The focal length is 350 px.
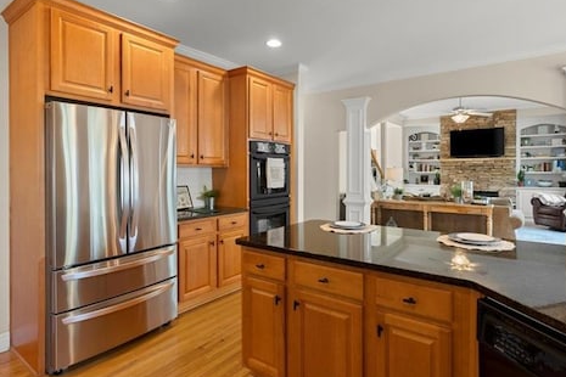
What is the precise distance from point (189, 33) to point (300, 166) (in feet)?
7.21

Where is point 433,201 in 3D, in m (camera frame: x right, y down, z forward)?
(2.62, 0.21, 5.95)

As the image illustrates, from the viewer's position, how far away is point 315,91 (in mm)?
5029

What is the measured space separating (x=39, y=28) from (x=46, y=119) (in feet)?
1.92

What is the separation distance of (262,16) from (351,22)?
81 cm

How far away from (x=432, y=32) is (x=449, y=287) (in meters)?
2.71

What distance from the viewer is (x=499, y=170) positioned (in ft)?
29.6

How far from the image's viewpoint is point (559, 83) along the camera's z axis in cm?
342

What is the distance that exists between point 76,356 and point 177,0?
269cm

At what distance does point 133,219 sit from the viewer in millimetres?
2677

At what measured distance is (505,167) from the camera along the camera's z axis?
8964 millimetres

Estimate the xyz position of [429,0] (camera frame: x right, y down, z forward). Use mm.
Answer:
(1155, -1489, 2596)

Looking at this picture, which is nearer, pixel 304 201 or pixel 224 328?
pixel 224 328

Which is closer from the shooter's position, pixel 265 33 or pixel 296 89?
pixel 265 33

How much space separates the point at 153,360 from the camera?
259cm

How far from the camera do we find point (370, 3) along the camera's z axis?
265 cm

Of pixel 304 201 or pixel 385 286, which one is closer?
pixel 385 286

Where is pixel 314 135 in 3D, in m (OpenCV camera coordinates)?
(0.47, -0.79, 5.01)

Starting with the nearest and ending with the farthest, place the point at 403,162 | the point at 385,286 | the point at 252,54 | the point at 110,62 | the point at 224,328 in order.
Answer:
the point at 385,286 → the point at 110,62 → the point at 224,328 → the point at 252,54 → the point at 403,162

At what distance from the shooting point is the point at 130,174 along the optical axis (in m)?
2.62

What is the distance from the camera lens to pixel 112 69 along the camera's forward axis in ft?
8.47

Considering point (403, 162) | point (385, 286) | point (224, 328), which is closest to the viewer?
point (385, 286)

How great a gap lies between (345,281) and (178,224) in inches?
75.4
